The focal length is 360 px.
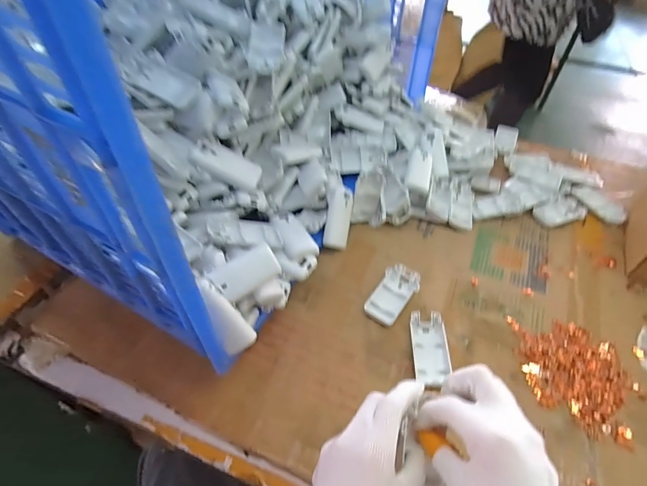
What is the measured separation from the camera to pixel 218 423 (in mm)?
422

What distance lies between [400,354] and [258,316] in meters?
0.19

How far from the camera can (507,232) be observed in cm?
59.0

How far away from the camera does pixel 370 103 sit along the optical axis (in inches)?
26.12

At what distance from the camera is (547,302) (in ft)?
1.64

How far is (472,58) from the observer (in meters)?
1.77

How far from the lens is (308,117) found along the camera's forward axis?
64.1 cm

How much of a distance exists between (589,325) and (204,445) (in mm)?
513

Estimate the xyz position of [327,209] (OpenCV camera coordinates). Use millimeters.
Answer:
(7, -52, 551)

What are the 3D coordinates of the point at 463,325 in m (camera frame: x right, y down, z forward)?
(0.193, 0.113, 0.486)

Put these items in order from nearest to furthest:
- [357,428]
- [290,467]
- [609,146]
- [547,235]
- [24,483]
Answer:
[357,428] → [290,467] → [547,235] → [24,483] → [609,146]

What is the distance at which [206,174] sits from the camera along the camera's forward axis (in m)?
0.49

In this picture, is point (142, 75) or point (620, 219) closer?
point (142, 75)

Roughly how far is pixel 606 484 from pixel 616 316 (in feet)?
0.73

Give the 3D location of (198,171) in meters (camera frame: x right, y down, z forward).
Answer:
(-0.164, -0.094, 0.483)

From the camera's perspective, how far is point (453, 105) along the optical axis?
4.030 ft

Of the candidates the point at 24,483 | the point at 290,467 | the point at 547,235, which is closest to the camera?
the point at 290,467

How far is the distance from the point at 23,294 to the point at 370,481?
53.0 centimetres

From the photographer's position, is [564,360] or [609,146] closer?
[564,360]

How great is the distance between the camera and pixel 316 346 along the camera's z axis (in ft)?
1.55

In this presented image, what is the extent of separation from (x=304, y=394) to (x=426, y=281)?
23.8 cm

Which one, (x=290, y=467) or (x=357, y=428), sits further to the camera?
(x=290, y=467)

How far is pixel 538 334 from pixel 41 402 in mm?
1640
